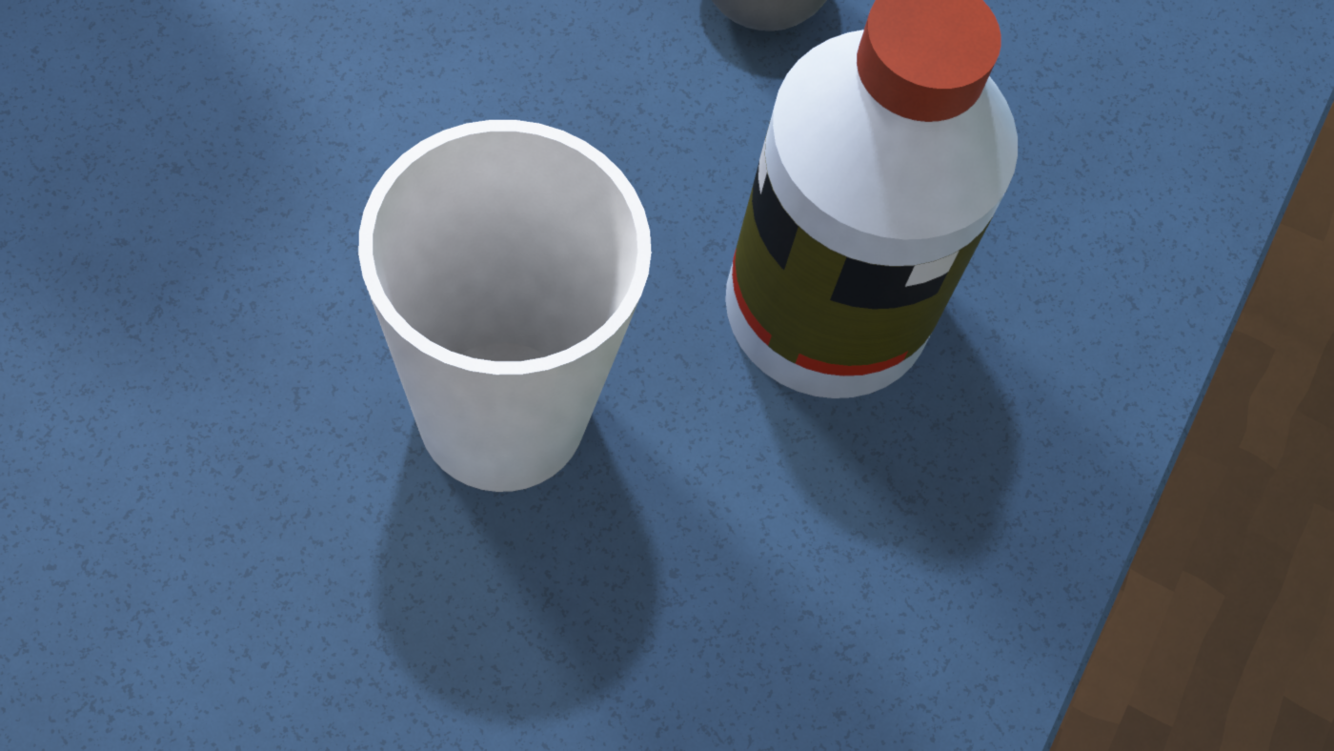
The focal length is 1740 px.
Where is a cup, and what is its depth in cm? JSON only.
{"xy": [503, 289], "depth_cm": 45.9}
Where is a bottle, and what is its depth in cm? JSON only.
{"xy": [871, 196], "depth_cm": 40.2}
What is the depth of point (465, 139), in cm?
40.3
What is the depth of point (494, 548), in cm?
46.0
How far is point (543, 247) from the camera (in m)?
0.440
